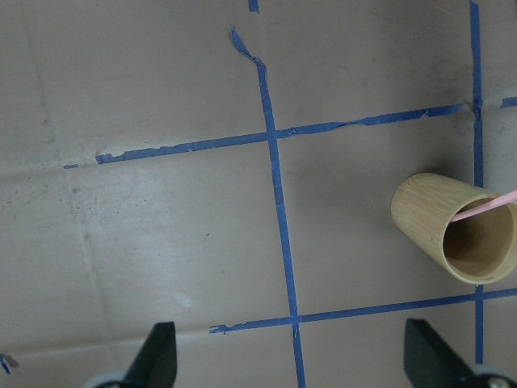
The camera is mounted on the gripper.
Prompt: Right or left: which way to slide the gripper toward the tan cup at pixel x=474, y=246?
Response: Right, I think.

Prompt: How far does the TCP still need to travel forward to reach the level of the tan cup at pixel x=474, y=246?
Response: Estimated 0.224 m.

